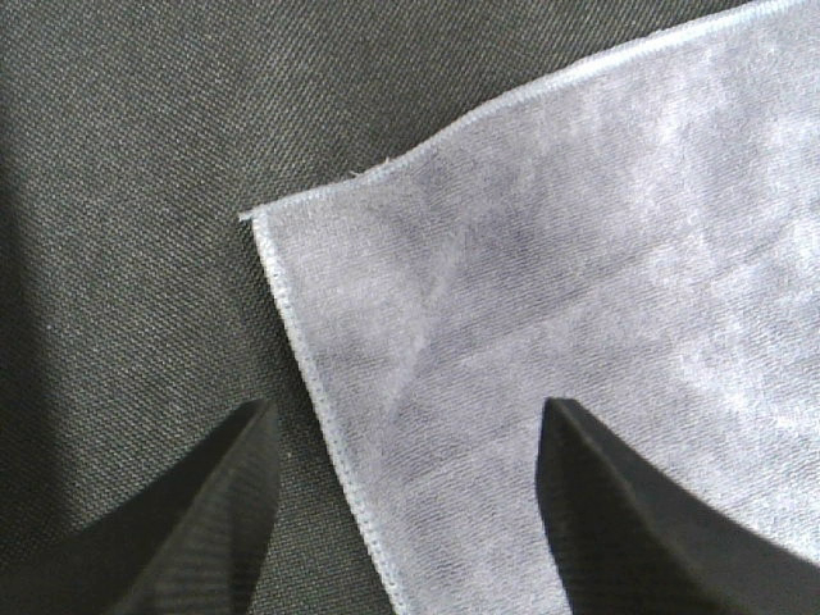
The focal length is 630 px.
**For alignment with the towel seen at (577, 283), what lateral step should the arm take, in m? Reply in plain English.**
Roughly 0.058 metres to the right for the towel seen at (577, 283).

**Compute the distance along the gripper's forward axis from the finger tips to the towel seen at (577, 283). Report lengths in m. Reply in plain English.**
Approx. 0.095 metres.

